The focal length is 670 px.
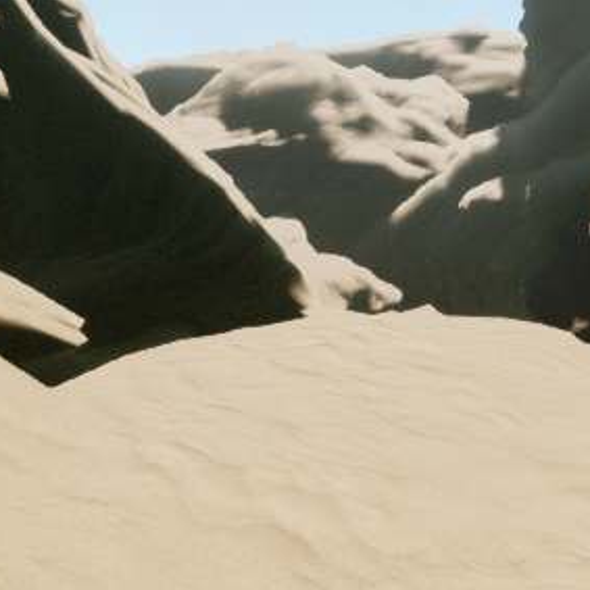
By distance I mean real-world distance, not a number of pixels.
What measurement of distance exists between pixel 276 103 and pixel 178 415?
63551 mm

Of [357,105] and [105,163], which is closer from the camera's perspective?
[105,163]

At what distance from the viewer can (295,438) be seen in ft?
20.4

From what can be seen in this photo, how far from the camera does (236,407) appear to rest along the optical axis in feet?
21.8

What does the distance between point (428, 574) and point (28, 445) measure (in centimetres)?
306

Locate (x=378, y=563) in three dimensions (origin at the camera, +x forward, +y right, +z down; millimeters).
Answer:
(5048, 620, 1793)

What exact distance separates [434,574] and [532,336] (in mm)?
5880

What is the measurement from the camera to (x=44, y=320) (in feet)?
38.3

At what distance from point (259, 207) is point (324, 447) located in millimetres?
67454

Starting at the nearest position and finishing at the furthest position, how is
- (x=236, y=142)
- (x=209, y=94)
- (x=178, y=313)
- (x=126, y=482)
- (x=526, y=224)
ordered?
(x=126, y=482)
(x=178, y=313)
(x=526, y=224)
(x=236, y=142)
(x=209, y=94)

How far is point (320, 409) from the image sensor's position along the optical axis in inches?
270

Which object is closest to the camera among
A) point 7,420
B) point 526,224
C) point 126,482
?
point 126,482

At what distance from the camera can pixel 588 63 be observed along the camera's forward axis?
56.0 meters

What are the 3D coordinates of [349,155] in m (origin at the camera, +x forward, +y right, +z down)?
(67.06, 5.71, -14.62)

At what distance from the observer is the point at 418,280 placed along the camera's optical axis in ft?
218

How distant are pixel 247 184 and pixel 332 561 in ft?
215

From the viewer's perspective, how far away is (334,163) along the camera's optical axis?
67414 millimetres

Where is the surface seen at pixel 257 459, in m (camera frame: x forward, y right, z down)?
(5.80, -0.26, 1.25)

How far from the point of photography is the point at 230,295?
2057 centimetres

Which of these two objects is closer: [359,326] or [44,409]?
[44,409]

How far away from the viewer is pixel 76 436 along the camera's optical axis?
5.82 m

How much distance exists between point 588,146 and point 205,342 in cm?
4899

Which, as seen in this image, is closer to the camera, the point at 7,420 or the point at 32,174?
the point at 7,420
